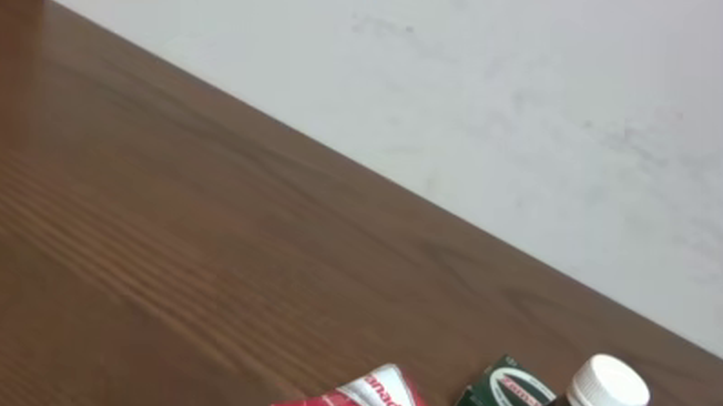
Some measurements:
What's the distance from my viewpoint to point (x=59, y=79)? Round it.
55 cm

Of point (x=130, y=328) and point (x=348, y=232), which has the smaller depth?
point (x=130, y=328)

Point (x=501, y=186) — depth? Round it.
61 cm

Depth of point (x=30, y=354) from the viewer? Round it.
28 cm

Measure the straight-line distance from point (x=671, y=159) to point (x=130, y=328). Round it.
48 cm

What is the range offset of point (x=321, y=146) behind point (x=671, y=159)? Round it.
11 cm

